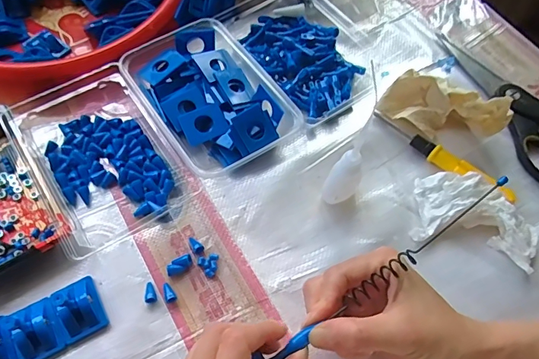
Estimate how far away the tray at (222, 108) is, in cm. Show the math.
Opposite edges: (170, 33), (255, 159)
Real span ≈ 14.6 cm
Span in the image = sqrt((255 - 170)^2 + (159 - 33)^2) = 152 px
Focal length ≈ 430 px
Depth = focal length * real span / span in the image = 430 * 14.6 / 152 = 41.3 cm
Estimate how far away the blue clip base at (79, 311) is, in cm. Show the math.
Opposite edges: (69, 285), (88, 336)
Real span ≈ 4.3 cm
Span in the image = sqrt((88 - 69)^2 + (336 - 285)^2) = 54 px
Depth = focal length * real span / span in the image = 430 * 4.3 / 54 = 34.2 cm
